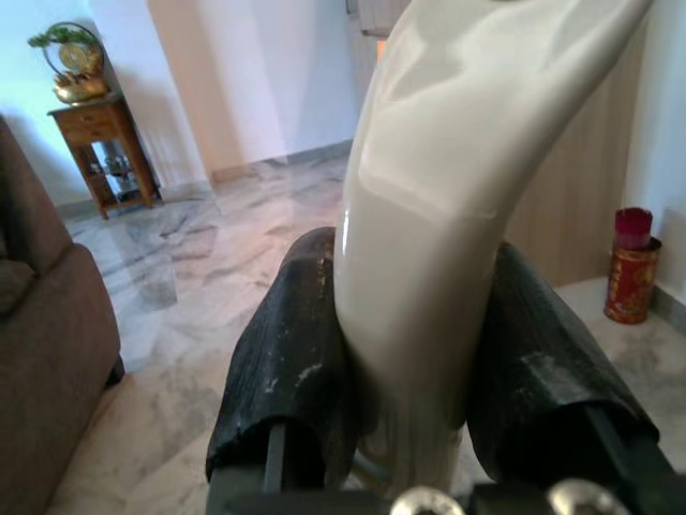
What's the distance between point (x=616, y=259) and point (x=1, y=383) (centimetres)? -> Approximately 139.4 centimetres.
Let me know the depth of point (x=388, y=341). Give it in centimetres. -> Looks like 6.1 centimetres.
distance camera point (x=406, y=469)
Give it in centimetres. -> Maybe 7.2 centimetres.
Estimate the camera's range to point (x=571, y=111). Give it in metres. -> I'd estimate 0.077 metres.
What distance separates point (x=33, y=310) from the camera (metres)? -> It's about 0.936 metres away.
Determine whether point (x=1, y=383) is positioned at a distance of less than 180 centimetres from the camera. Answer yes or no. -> Yes
